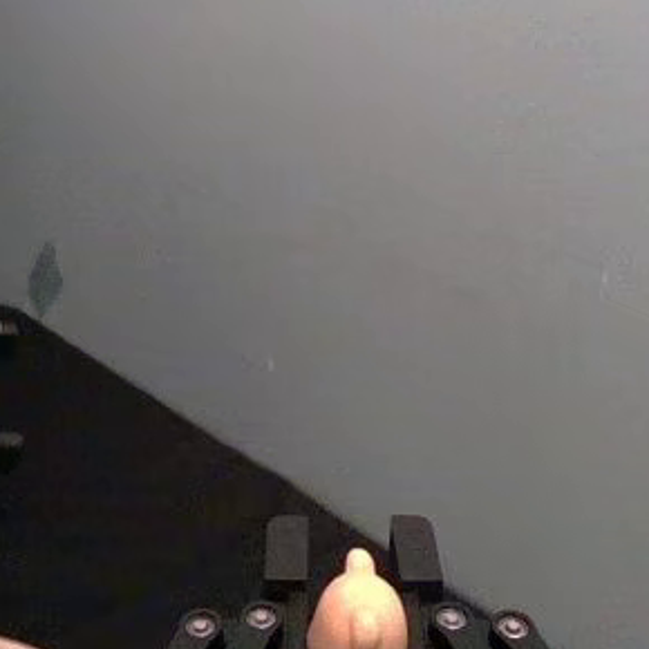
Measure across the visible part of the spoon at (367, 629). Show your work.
True span ≈ 1.5 cm
Opposite edges: (307, 629), (408, 629)
Apparent span = 408 - 307 = 101 px
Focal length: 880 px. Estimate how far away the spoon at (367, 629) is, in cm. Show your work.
Distance = focal length · true span / apparent span = 880 · 1.5 / 101 = 13.1 cm
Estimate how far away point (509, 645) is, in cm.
13.0
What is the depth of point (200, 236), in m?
0.692
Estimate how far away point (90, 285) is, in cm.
81.4
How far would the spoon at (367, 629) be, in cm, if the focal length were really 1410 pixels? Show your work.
Distance = focal length · true span / apparent span = 1410 · 1.5 / 101 = 20.9 cm
